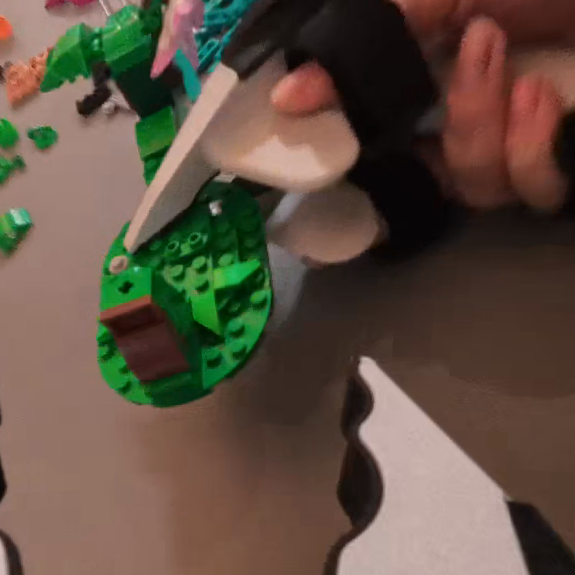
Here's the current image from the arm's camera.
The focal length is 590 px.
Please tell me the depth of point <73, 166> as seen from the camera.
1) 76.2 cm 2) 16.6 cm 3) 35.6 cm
3) 35.6 cm
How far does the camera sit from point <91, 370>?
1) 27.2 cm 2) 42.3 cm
1) 27.2 cm
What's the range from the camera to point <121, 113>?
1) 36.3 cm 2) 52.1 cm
1) 36.3 cm
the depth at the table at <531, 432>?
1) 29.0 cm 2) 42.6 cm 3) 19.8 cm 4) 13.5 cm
3) 19.8 cm
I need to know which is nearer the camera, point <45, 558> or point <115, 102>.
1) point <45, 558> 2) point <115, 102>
1) point <45, 558>
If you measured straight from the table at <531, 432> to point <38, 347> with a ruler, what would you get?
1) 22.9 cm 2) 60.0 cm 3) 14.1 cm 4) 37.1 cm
1) 22.9 cm
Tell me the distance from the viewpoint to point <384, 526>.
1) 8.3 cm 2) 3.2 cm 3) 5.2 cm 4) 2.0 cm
1) 8.3 cm
